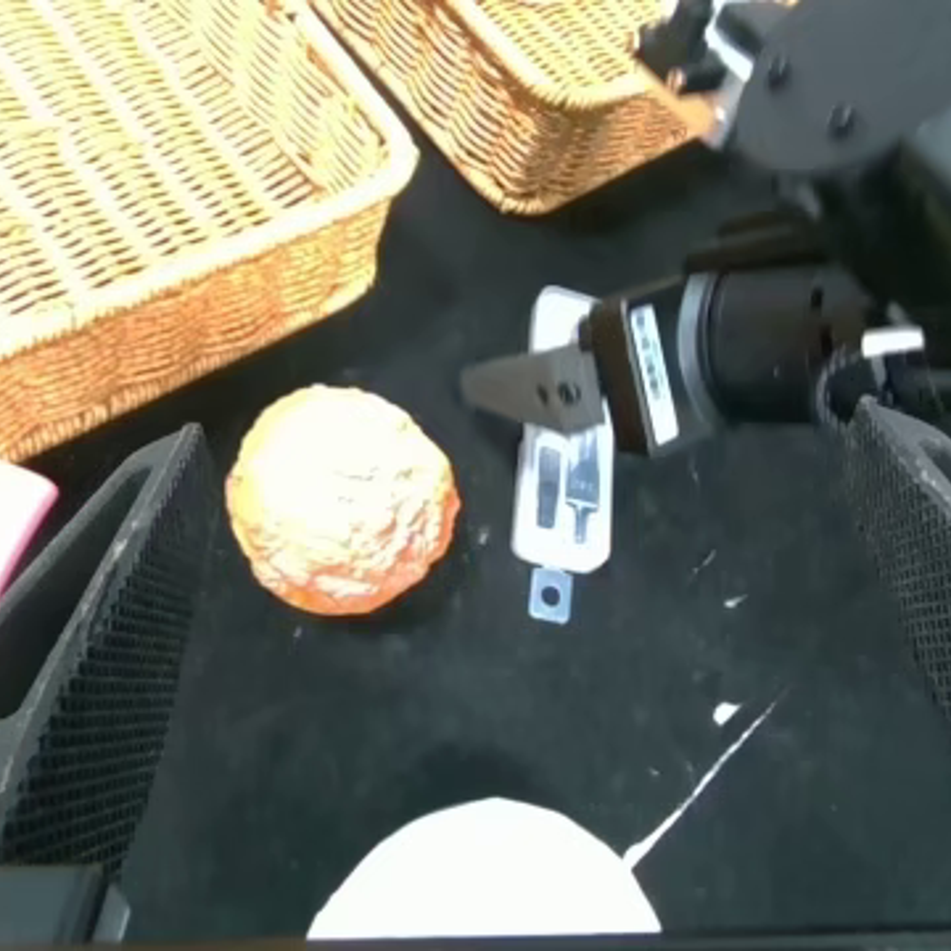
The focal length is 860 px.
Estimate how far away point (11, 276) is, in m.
0.304
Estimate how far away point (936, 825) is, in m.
0.315
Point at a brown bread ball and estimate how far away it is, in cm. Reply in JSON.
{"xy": [344, 492], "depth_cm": 25.6}
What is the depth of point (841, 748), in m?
0.319
